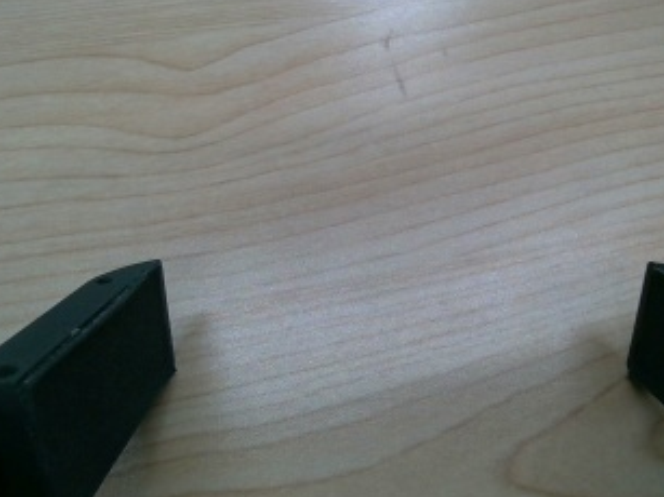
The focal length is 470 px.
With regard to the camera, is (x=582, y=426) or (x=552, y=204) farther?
(x=552, y=204)

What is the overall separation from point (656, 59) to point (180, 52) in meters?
0.138

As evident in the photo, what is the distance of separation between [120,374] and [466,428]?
63 millimetres

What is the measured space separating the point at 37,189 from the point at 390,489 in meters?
0.108

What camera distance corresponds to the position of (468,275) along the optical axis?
4.08 inches

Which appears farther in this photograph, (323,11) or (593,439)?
(323,11)

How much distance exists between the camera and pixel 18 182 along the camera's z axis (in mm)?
120

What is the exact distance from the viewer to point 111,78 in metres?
0.134

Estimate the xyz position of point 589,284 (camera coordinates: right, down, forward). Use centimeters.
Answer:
(5.7, 0.8, 10.1)

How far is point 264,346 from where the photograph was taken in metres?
0.099

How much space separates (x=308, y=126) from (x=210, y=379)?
0.067 m

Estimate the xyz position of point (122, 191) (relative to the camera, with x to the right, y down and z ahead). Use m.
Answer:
(-0.051, -0.014, 0.117)

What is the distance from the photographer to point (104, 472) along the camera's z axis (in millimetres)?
70

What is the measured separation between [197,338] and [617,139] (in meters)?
0.115

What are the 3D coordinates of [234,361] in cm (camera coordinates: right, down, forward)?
(-2.0, 2.3, 9.8)

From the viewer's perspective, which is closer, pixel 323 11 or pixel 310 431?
pixel 310 431

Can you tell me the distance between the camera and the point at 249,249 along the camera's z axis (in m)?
0.109

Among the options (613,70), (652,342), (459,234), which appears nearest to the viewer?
(652,342)

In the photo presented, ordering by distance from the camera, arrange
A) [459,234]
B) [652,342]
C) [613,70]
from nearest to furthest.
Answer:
[652,342] < [459,234] < [613,70]

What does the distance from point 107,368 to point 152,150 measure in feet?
0.228

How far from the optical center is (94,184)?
0.119 metres

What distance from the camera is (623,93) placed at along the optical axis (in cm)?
12.4

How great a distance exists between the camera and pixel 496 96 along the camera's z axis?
0.126 m
